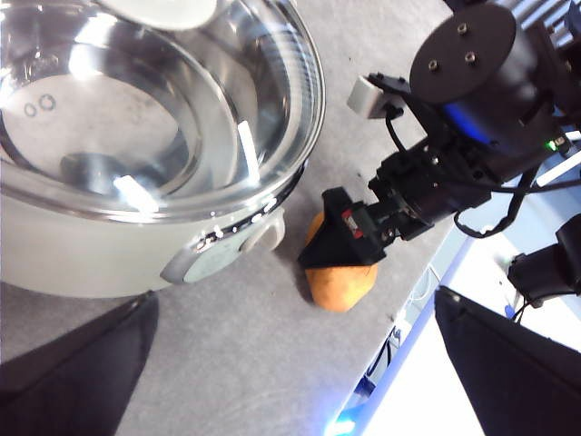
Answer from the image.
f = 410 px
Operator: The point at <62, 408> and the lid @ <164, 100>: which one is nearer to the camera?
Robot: point at <62, 408>
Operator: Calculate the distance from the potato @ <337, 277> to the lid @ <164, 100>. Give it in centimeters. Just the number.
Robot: 21
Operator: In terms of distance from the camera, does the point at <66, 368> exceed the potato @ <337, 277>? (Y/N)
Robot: N
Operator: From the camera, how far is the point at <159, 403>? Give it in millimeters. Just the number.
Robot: 274
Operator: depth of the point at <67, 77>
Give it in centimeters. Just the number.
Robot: 31
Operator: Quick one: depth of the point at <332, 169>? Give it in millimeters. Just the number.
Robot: 447
